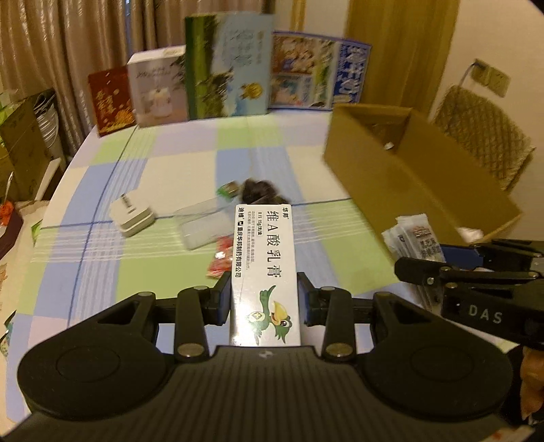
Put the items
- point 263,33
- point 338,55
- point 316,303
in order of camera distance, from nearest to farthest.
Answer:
point 316,303
point 263,33
point 338,55

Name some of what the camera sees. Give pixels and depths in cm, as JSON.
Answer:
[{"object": "white ointment box", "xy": [263, 268], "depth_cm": 14.7}, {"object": "white plug adapter", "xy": [133, 214], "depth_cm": 34.7}]

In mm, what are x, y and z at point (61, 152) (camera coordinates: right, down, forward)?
(-1303, -401, 1199)

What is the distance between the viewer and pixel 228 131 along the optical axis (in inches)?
22.68

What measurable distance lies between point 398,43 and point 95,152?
98.2 centimetres

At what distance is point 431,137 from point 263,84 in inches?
16.40

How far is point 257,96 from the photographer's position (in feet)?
1.970

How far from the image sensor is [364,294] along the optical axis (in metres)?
0.311

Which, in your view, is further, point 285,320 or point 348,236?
point 348,236

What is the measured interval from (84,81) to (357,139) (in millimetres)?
1587

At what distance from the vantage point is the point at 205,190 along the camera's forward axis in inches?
16.99

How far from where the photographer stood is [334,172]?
1.553ft

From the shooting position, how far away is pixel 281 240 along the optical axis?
158mm

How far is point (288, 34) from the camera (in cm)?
51.8

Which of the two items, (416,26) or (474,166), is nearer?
(474,166)

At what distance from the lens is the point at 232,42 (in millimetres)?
476

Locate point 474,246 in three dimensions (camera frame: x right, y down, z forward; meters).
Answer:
(0.165, 0.024, 0.149)

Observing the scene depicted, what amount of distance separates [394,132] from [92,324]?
604mm
